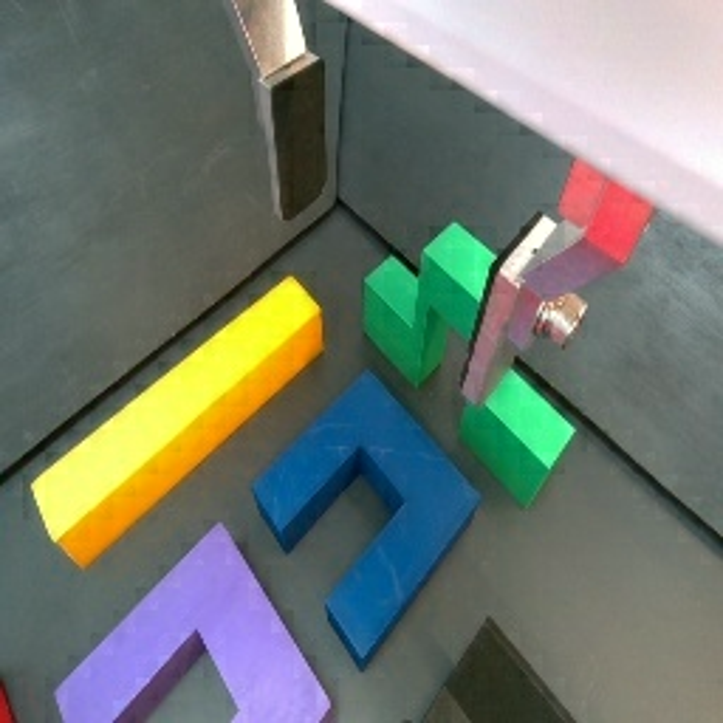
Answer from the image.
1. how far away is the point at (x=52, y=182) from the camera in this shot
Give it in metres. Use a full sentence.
The estimated depth of the point at (x=52, y=182) from the camera is 0.305 m.
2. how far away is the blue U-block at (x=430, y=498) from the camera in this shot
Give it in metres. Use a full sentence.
The estimated depth of the blue U-block at (x=430, y=498) from the camera is 0.266 m.
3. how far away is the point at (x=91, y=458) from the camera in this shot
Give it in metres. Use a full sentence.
The estimated depth of the point at (x=91, y=458) from the camera is 0.270 m.
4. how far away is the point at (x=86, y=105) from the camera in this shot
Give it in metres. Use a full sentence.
The estimated depth of the point at (x=86, y=105) from the camera is 0.313 m.
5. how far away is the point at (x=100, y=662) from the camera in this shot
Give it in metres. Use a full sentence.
The estimated depth of the point at (x=100, y=662) from the camera is 0.226 m.
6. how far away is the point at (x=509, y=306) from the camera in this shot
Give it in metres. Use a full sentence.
The estimated depth of the point at (x=509, y=306) from the camera is 0.114 m.
